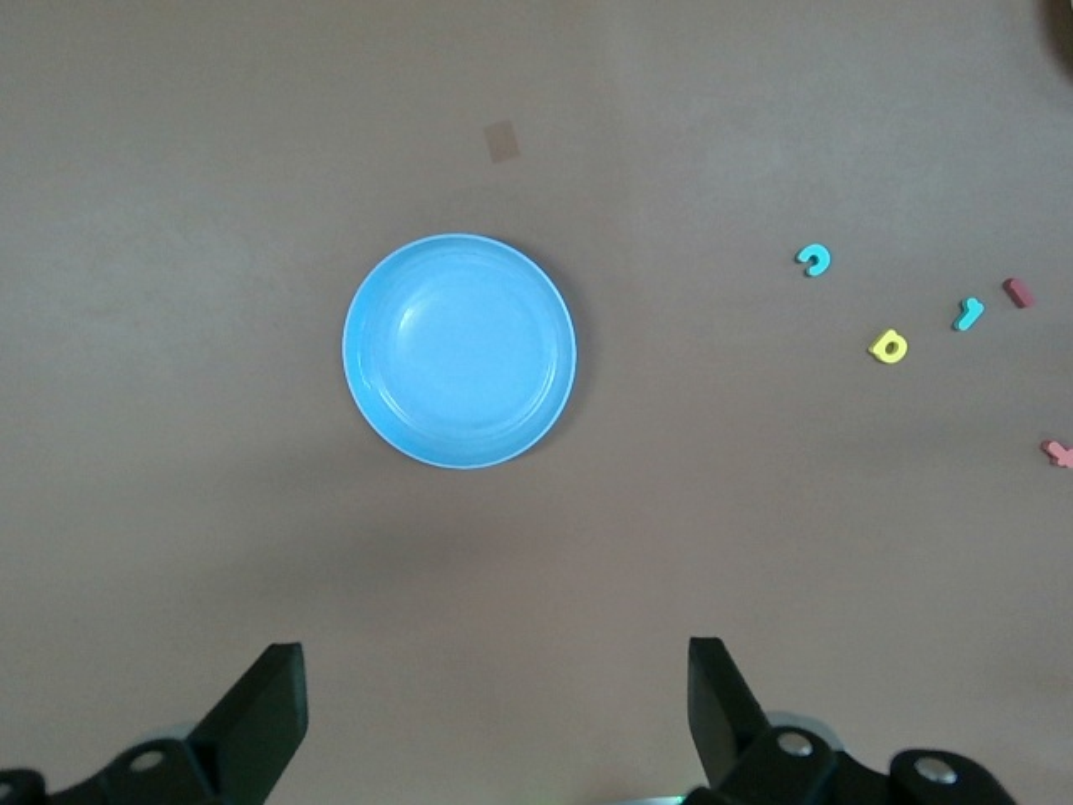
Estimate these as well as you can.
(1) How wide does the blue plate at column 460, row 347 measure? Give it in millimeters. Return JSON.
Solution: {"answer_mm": 199}
